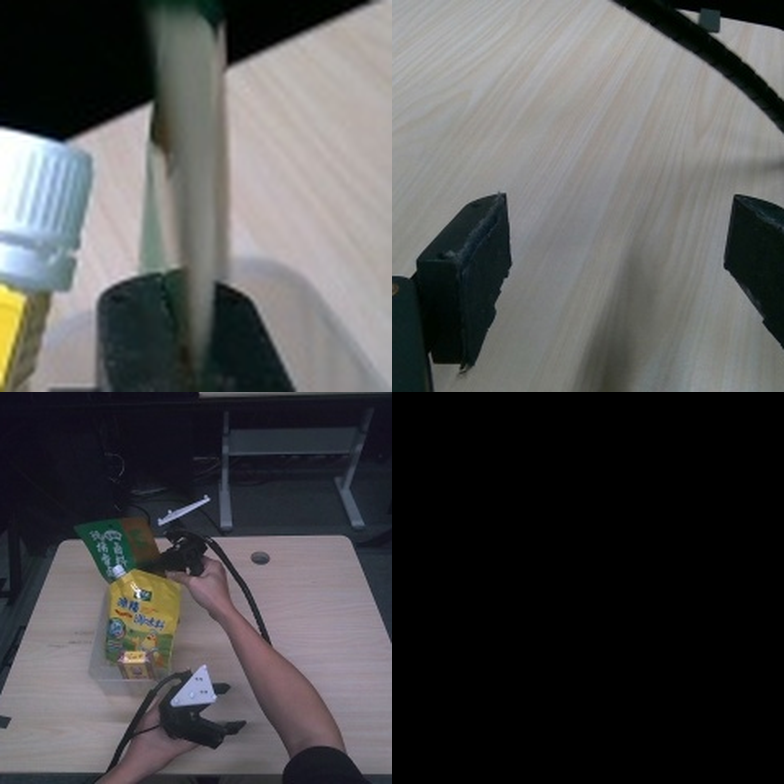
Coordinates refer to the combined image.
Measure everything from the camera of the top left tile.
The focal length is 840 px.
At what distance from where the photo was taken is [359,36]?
44.3 centimetres

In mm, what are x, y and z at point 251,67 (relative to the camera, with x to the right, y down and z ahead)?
(26, -65, 443)

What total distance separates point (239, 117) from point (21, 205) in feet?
1.053

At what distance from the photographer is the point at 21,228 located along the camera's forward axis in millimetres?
100

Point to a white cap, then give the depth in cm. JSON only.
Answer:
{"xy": [28, 205], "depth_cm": 10.2}

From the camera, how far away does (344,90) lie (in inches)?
16.37

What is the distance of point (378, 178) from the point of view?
369 millimetres

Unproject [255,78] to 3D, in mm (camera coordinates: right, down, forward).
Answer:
(28, -58, 436)

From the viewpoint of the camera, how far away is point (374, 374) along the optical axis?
194 mm

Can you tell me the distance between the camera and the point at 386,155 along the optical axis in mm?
378

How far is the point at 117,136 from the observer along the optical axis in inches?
16.78

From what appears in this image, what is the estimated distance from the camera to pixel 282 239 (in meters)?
0.355
